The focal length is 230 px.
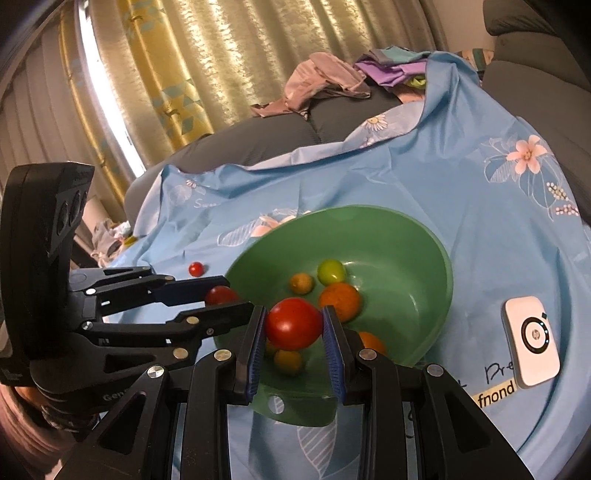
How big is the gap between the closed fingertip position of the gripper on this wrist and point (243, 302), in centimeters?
3.5

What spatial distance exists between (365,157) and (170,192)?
1.920 feet

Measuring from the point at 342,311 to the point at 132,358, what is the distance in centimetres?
17.3

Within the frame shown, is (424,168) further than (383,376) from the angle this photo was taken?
Yes

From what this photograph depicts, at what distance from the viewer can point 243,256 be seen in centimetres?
24.1

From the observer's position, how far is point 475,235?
0.238 metres

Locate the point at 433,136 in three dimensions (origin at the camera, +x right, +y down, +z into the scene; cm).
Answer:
(34.9, -29.4, 43.9)

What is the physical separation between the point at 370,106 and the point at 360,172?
0.869 feet

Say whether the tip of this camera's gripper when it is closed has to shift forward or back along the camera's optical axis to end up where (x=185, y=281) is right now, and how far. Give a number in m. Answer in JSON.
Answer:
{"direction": "forward", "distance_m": 0.020}

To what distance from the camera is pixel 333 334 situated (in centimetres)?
9.3

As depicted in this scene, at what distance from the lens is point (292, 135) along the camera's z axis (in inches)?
23.01

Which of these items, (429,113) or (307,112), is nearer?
(429,113)

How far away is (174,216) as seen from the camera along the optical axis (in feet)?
2.017

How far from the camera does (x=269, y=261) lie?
26.1 centimetres

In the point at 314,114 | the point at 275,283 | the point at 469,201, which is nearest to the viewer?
the point at 275,283

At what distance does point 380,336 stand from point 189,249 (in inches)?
14.68

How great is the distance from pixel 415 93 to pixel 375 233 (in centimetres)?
55.4

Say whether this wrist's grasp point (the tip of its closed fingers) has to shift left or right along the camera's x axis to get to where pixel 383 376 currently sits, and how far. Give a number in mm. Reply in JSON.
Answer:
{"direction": "right", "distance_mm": 29}

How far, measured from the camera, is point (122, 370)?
0.222ft

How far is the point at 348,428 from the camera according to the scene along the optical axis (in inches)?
5.40

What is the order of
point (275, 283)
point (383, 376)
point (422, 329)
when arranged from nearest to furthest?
1. point (383, 376)
2. point (422, 329)
3. point (275, 283)

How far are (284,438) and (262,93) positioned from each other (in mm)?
1156

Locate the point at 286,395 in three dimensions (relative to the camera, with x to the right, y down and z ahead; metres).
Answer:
(-0.004, 0.080, 0.110)

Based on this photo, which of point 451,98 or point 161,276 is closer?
point 161,276

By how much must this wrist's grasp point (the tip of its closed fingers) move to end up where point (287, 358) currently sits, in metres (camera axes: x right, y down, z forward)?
(-0.007, 0.057, 0.057)

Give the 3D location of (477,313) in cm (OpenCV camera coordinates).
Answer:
(18.2, 6.0, 16.7)

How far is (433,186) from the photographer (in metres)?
0.360
